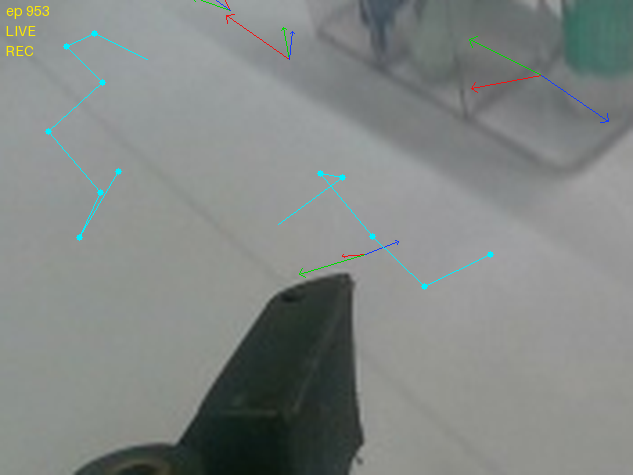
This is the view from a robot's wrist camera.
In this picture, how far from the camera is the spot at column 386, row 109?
~10 in
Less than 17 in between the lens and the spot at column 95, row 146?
Yep
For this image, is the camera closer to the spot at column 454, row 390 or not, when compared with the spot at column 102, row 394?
Yep
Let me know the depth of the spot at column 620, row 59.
~8 in
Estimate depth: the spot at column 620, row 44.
~8 in
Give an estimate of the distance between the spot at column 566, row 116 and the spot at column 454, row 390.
~4 in
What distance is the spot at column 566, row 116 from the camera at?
~9 in
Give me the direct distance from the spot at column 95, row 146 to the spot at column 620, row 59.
~7 in
